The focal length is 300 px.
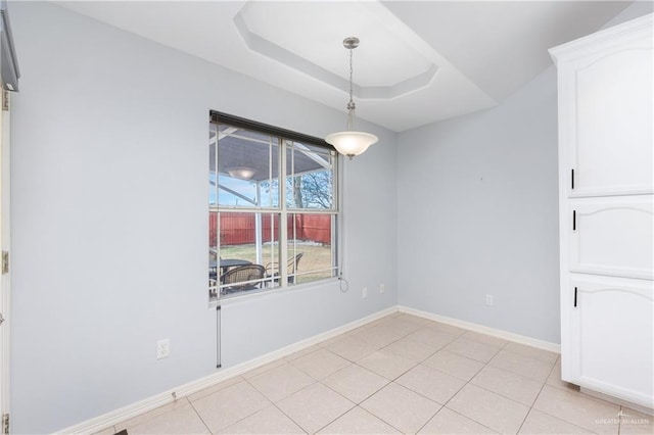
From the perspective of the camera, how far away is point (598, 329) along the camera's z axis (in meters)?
2.06

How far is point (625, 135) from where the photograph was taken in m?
1.94

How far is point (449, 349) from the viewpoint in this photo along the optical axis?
296 centimetres

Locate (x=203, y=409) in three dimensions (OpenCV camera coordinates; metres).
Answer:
(-0.83, 1.29, 2.04)

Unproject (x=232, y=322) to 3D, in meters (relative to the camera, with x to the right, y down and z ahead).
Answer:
(-0.78, 0.86, 2.50)

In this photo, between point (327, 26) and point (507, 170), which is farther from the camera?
point (507, 170)

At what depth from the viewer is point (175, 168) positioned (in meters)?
2.20

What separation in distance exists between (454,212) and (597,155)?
5.41 feet

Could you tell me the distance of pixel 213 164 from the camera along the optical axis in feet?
8.21

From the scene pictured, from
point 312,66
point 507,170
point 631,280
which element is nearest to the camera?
point 631,280

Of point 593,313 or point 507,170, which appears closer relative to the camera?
point 593,313

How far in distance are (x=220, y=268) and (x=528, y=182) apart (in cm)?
308

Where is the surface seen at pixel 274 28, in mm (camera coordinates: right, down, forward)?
(-382, -1375, 2205)

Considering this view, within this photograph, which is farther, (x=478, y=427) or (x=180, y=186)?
(x=180, y=186)

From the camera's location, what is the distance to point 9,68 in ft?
4.21

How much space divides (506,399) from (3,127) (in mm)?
3429

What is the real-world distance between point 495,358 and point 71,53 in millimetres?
3905

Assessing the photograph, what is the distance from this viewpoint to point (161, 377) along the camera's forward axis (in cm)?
212

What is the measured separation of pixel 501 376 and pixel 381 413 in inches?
44.6

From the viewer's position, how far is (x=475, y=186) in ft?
11.4

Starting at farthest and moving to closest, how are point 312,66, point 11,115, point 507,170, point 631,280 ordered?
point 507,170, point 312,66, point 631,280, point 11,115

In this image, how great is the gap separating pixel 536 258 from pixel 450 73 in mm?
1995

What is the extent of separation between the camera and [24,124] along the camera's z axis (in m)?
1.66
